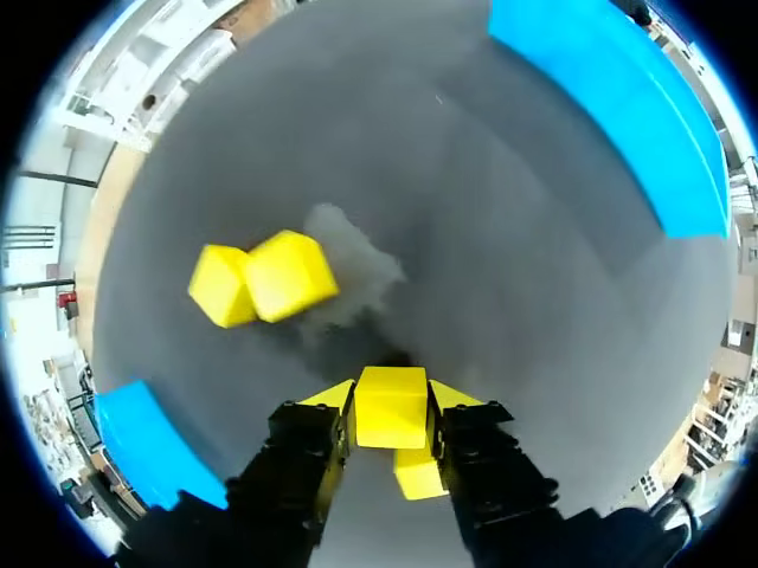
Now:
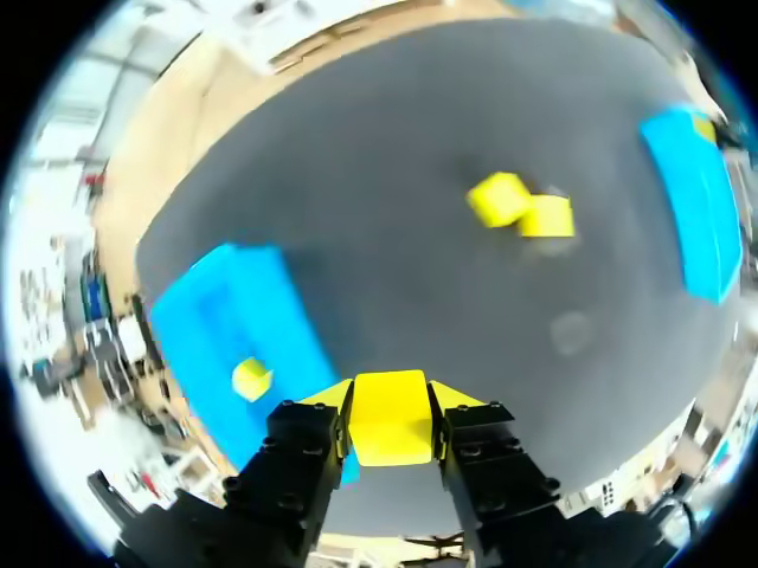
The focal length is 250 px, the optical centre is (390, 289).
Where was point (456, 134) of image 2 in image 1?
[195, 217]
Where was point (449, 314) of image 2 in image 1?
[257, 428]
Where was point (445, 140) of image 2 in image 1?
[188, 231]
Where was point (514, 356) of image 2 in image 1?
[361, 463]
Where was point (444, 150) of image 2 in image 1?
[189, 245]
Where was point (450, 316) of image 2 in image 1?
[260, 430]
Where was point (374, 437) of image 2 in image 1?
moved
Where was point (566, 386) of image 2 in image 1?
hidden
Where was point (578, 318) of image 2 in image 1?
hidden
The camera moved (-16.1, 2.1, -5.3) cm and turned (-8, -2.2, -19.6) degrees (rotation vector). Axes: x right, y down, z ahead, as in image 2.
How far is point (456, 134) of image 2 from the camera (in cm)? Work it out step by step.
Same point in image 1: (195, 217)
Lens distortion: too large to triangulate
Depth ≈ 17.7 cm
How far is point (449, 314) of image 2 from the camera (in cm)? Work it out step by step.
Same point in image 1: (257, 428)
Lens distortion: too large to triangulate
Depth ≈ 20.4 cm
